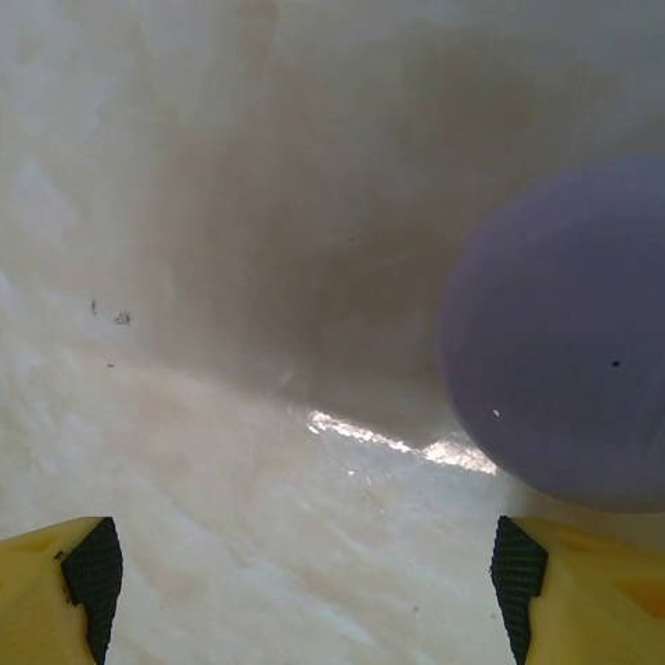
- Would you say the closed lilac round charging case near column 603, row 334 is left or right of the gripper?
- Right
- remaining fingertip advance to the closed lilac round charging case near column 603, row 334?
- 0.7 cm
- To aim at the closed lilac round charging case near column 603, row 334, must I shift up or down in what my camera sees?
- Up
